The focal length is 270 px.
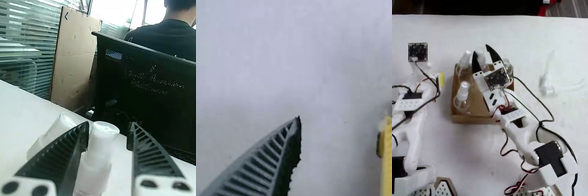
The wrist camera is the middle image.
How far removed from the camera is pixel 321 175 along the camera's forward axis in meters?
0.19

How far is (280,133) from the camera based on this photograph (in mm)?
121

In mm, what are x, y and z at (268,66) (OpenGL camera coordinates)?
(-20, 24, -211)

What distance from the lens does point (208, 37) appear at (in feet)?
0.72

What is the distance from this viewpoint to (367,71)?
20.6cm

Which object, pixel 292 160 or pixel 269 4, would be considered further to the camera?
pixel 269 4

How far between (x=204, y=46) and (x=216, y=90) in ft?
0.12

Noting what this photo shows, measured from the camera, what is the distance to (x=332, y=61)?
20.9 centimetres

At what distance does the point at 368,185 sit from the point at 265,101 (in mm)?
92

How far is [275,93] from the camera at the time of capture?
20.5cm

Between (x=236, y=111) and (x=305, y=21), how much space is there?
8.9cm

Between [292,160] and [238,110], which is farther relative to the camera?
[238,110]

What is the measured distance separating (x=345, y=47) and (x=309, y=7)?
4.6 cm

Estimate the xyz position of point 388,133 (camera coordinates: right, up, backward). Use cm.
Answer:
(4.2, -1.6, -12.2)

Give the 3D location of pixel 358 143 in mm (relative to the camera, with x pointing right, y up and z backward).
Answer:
(46, -32, -192)

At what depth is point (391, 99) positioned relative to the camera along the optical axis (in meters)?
0.20

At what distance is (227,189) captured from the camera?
0.09 metres

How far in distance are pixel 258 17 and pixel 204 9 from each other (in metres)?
0.04

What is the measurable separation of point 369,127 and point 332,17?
9.3cm

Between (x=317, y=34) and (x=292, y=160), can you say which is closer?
(x=292, y=160)

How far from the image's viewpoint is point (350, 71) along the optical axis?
206mm
